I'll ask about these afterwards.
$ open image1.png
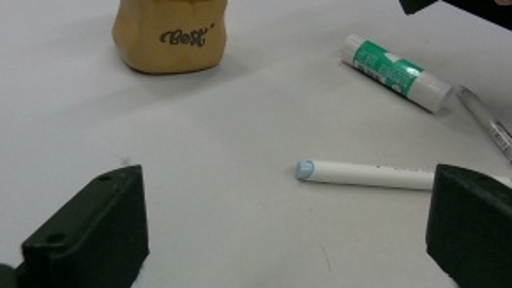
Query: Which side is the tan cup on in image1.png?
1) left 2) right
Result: 1) left
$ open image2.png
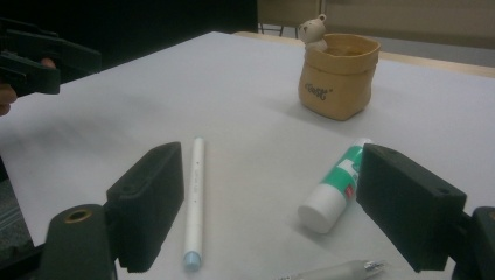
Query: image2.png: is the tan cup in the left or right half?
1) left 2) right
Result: 2) right
